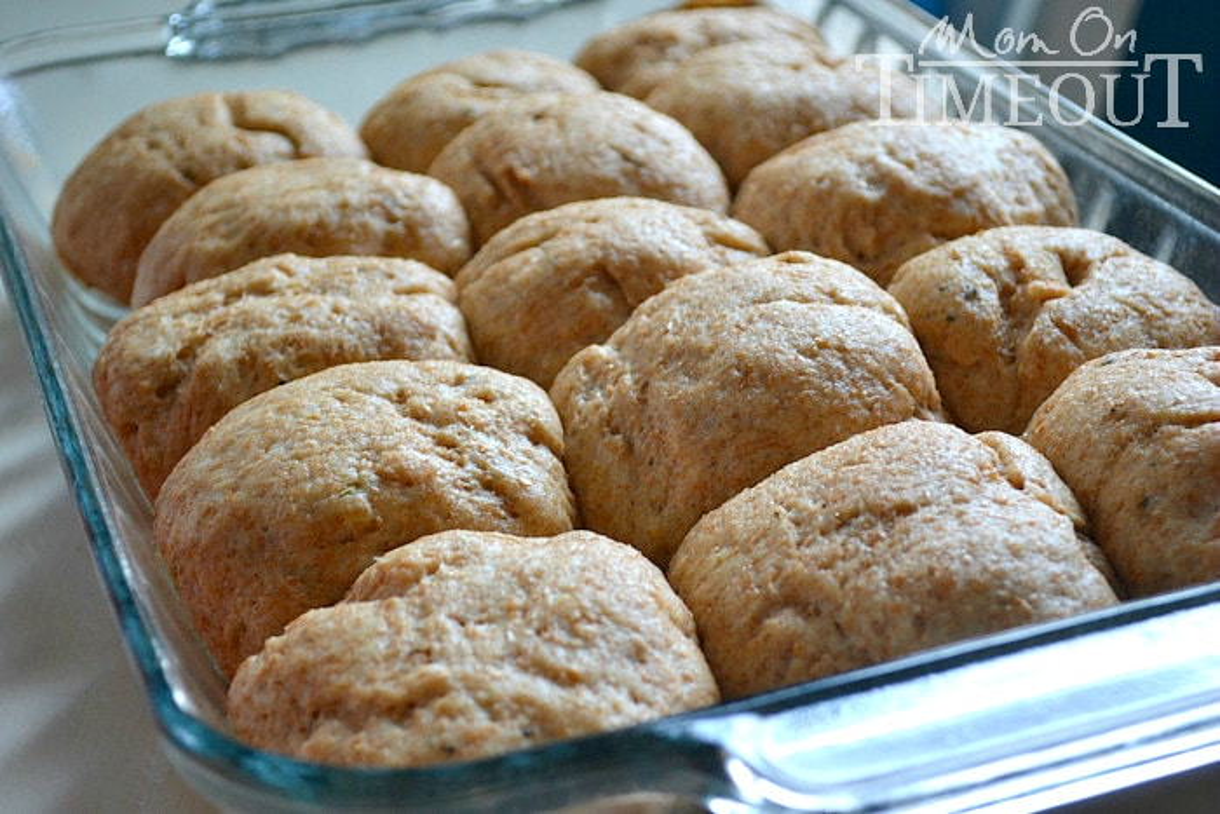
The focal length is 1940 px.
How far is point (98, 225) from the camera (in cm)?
43.3
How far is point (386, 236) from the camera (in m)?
0.40
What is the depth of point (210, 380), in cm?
35.3
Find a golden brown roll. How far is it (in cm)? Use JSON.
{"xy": [476, 654], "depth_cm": 27.7}
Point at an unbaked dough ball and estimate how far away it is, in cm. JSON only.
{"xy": [260, 342], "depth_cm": 35.5}
